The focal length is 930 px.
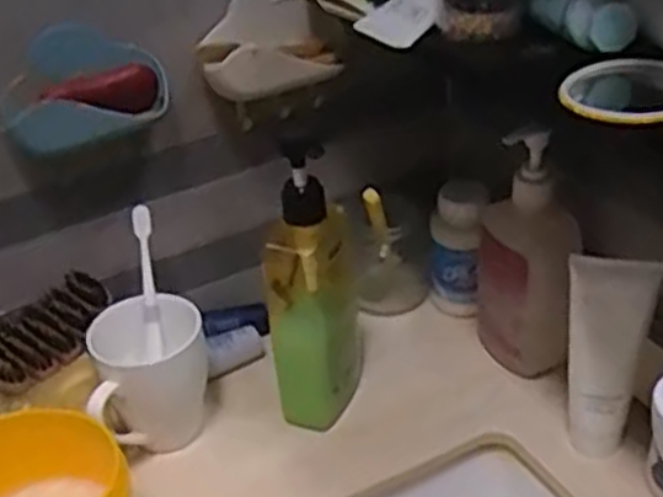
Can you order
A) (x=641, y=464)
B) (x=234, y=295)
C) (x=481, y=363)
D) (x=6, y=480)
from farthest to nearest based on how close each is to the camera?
(x=234, y=295)
(x=481, y=363)
(x=641, y=464)
(x=6, y=480)

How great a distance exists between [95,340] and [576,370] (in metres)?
0.35

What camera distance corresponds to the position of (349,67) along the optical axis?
0.74m

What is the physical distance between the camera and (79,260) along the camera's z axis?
743 mm

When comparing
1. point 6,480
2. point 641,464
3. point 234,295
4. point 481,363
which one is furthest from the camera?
point 234,295

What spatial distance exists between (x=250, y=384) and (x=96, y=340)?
0.480 feet

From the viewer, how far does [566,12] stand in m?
0.52

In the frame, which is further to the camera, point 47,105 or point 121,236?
point 121,236

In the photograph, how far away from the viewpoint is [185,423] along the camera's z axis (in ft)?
2.29

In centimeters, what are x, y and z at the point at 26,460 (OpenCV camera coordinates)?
(-19.5, 13.5, 58.2)

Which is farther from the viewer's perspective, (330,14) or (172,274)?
(172,274)

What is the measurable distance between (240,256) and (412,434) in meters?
0.23

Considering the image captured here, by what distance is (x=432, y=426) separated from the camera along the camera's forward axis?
676 millimetres

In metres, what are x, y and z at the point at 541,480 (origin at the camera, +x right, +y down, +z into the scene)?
(0.156, 0.172, 0.684)

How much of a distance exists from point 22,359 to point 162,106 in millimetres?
215

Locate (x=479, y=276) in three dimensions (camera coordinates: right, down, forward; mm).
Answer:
(123, 23, 772)

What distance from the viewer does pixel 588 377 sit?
2.119ft

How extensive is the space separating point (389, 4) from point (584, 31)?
0.14 meters

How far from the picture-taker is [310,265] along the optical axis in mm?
668

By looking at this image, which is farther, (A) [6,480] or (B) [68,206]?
(B) [68,206]

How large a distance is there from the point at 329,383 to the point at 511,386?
0.14 metres

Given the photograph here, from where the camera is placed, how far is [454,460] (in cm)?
69.0

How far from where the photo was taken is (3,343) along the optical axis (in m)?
0.68
